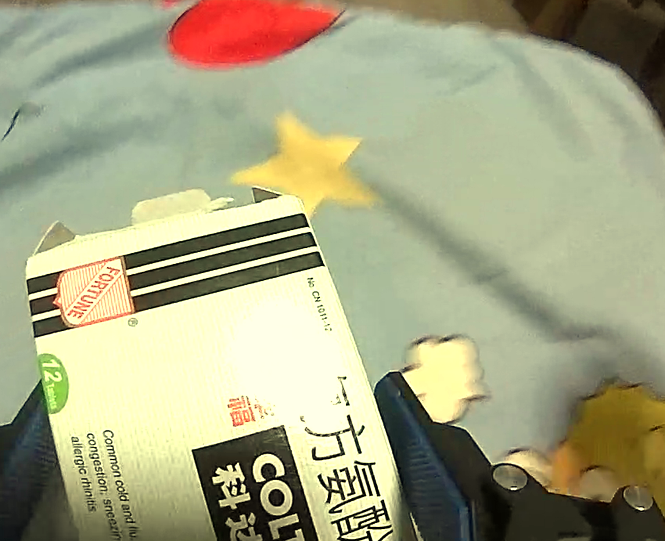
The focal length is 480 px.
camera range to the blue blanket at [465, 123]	8.6 inches
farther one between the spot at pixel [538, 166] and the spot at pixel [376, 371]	The spot at pixel [538, 166]
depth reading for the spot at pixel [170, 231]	4.1 inches
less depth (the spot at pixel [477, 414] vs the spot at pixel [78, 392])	The spot at pixel [78, 392]
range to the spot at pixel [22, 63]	6.7 inches
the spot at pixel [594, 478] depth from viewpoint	6.1 inches
